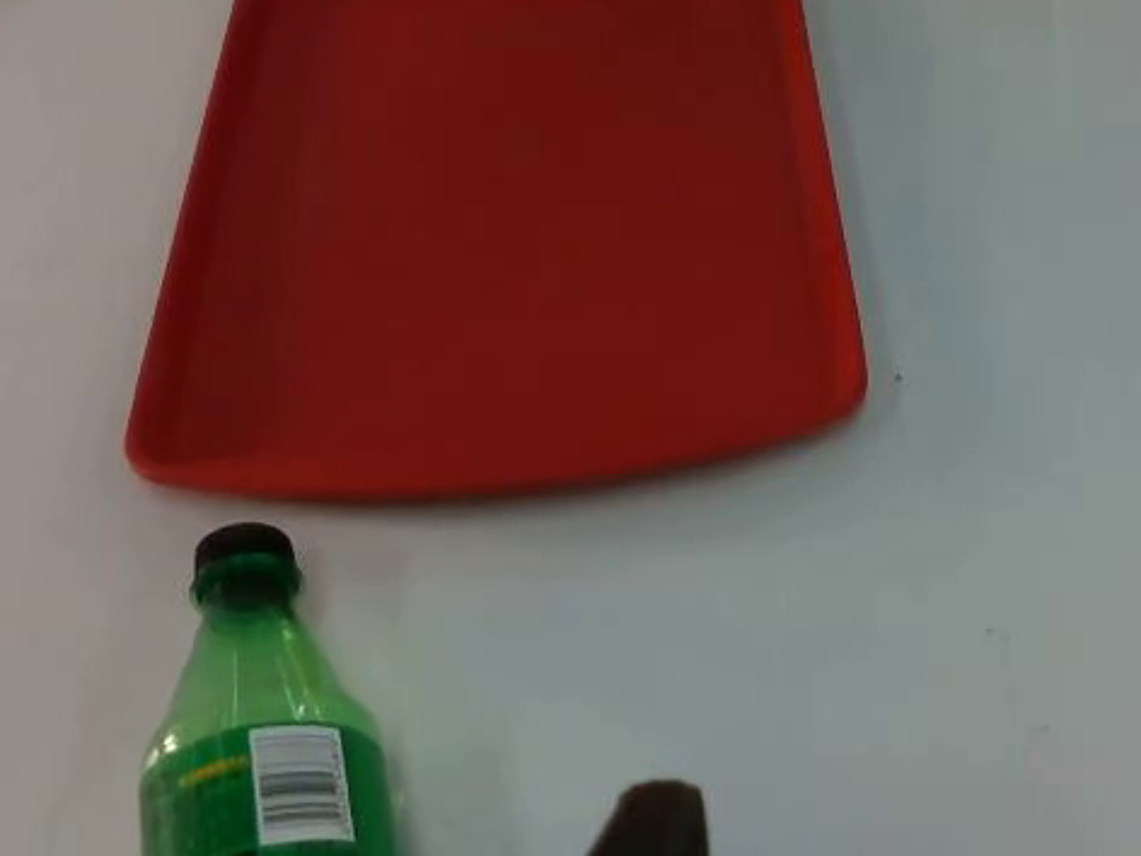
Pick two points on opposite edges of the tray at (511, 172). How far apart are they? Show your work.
Physical span ≈ 26.0 cm
Edge pixels: (181, 220), (826, 140)
Span in pixels = √((826 - 181)² + (220 - 140)²) = 650 px
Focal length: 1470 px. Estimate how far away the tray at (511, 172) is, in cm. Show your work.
Depth = focal length × physical span / span in pixels = 1470 × 26.0 / 650 = 58.8 cm
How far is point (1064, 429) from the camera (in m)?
0.513
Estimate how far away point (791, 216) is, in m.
0.589
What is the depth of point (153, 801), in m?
0.387
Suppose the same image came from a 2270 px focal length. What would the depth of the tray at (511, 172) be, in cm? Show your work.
Depth = focal length × physical span / span in pixels = 2270 × 26.0 / 650 = 90.8 cm
